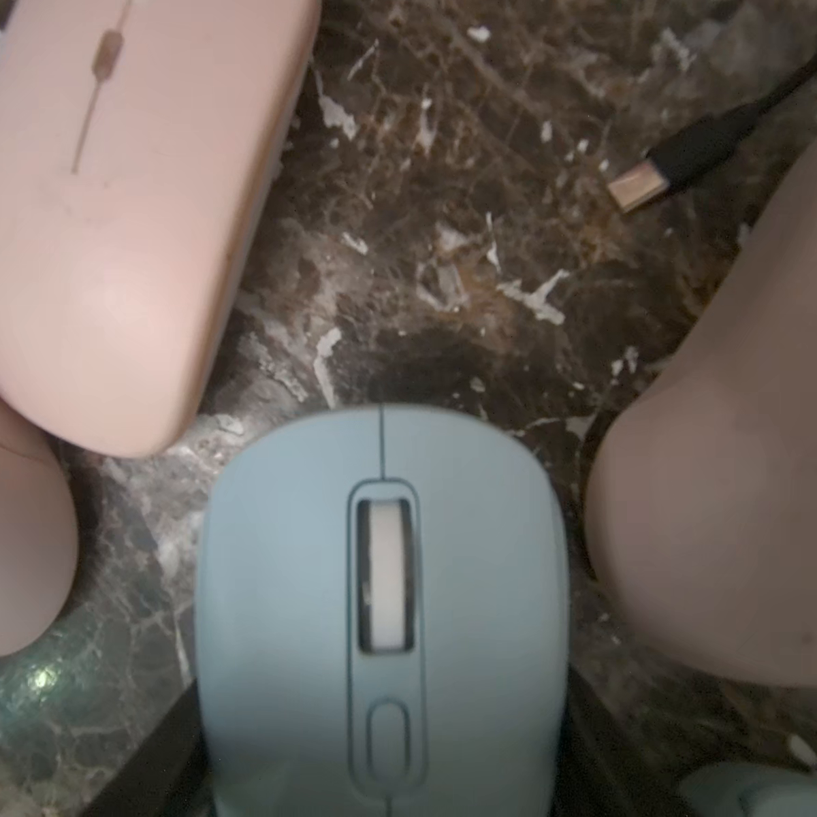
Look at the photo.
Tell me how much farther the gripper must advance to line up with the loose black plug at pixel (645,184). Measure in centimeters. 3.9 cm
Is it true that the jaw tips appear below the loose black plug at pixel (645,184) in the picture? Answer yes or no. Yes
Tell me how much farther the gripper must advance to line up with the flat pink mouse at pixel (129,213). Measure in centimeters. 2.5 cm
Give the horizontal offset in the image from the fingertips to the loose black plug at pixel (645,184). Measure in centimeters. Right by 5.2 cm
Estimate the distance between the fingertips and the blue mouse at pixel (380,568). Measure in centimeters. 4.3 cm
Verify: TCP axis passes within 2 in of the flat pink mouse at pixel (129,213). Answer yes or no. No
